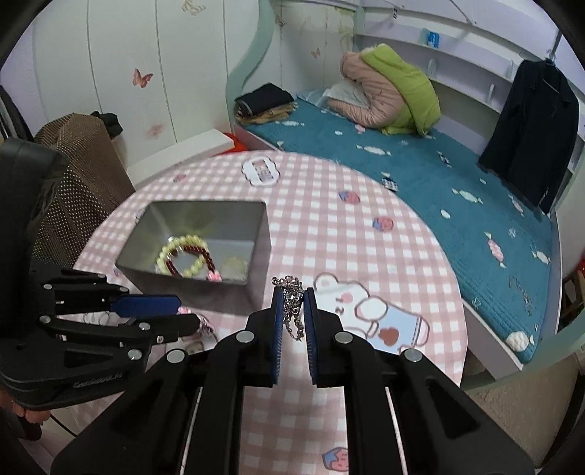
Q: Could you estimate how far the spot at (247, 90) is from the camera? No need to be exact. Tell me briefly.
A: Looks like 122 centimeters.
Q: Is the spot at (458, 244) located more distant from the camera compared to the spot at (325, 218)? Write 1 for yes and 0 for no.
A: 1
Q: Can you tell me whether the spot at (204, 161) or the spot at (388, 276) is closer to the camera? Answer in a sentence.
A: The spot at (388, 276) is nearer the lens.
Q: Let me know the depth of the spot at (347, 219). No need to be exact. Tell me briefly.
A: 29 centimeters from the camera.
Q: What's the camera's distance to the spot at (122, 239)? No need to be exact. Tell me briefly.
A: 28 centimeters, roughly.
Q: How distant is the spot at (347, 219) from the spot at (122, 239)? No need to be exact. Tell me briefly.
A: 34 centimeters or so.
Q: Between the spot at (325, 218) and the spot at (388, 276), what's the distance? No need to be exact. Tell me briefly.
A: 11 centimeters or so.
